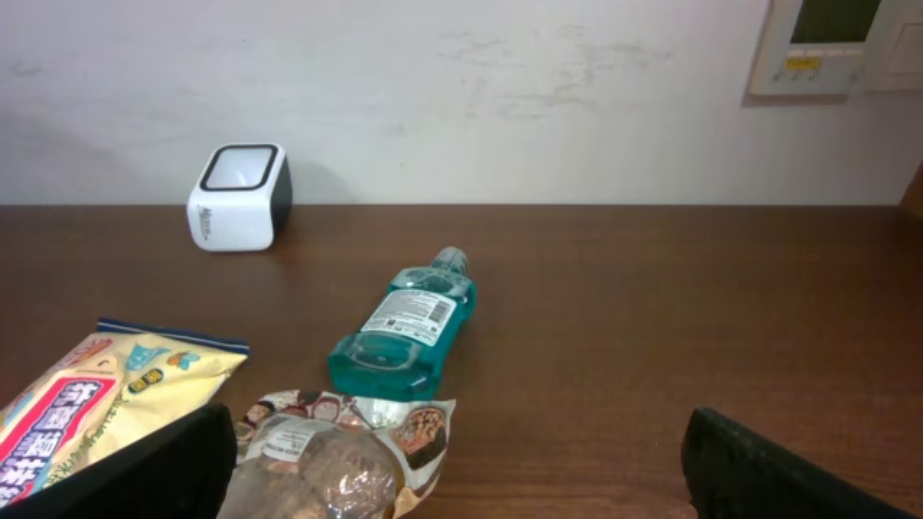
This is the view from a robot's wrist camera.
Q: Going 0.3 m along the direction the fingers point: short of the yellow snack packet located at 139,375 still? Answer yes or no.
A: No.
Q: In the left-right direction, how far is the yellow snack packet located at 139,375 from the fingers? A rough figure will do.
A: Left 0.21 m.
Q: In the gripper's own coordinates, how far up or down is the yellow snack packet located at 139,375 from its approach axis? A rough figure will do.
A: Down 0.12 m.
